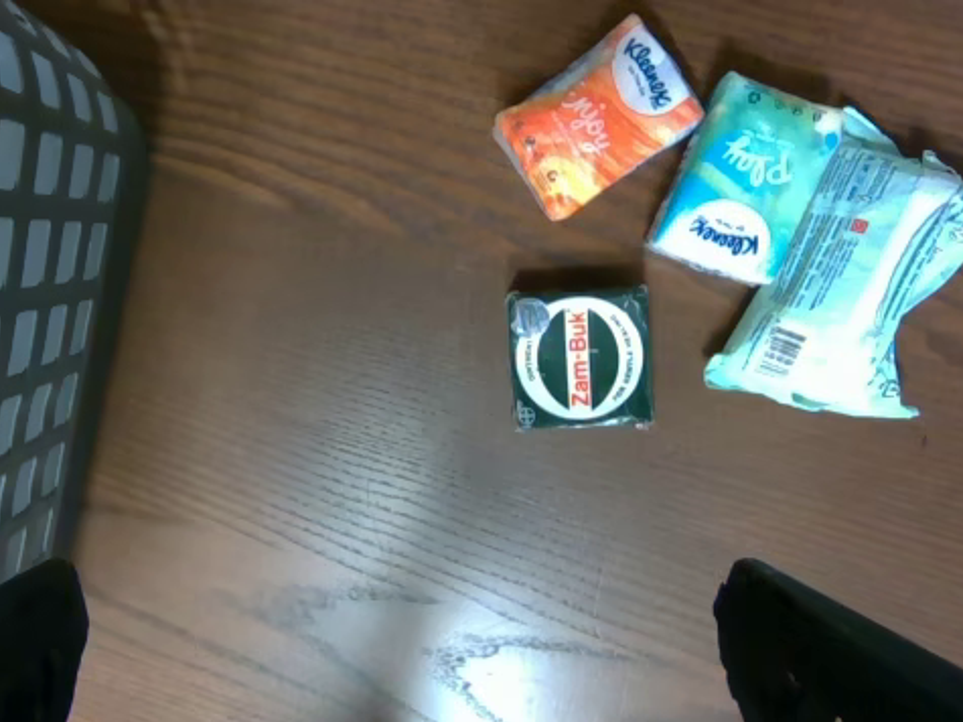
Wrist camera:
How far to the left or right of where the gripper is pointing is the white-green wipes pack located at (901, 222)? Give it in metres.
0.196 metres right.
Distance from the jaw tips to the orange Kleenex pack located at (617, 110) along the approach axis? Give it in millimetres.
About 216 millimetres.
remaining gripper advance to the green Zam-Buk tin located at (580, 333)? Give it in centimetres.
About 19.9 centimetres.
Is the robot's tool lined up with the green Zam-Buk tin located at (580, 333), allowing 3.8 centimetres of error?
No.
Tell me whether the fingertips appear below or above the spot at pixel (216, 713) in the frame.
Above.
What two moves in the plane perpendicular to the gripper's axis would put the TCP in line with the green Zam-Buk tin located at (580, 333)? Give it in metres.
0.083 metres right; 0.044 metres down.
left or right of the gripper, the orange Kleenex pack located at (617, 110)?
Right.
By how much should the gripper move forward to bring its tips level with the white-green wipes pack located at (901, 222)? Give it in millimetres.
About 181 millimetres.
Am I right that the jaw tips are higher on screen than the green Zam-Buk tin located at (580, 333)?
No.
